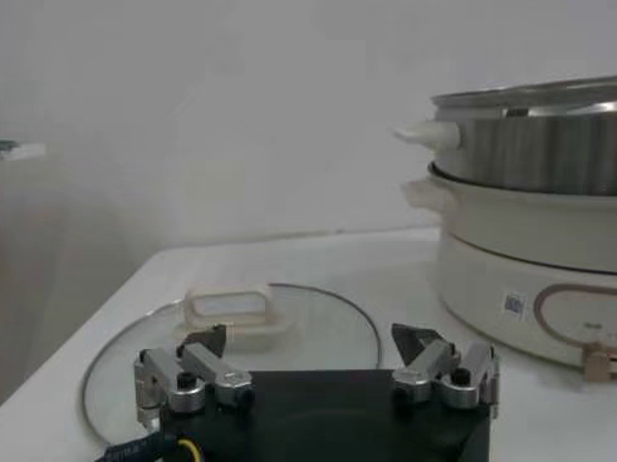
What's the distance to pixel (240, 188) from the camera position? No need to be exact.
About 0.72 m
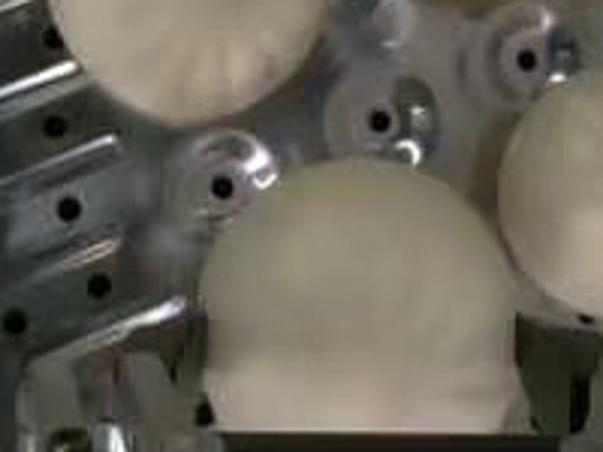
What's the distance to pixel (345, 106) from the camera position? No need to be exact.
About 0.29 m
